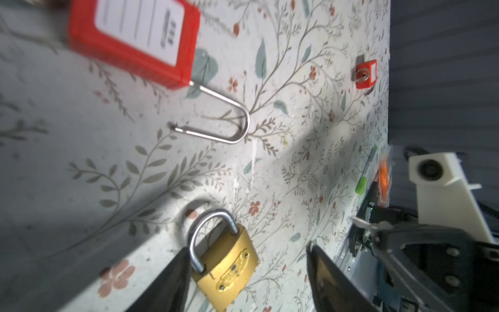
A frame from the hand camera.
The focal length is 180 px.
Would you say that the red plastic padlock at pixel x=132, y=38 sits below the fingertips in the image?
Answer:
No.
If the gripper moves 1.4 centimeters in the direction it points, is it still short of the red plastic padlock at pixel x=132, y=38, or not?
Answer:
yes
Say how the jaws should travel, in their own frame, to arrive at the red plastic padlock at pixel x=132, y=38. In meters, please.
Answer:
You'd move 0.048 meters left, 0.096 meters up and 0.025 meters forward.
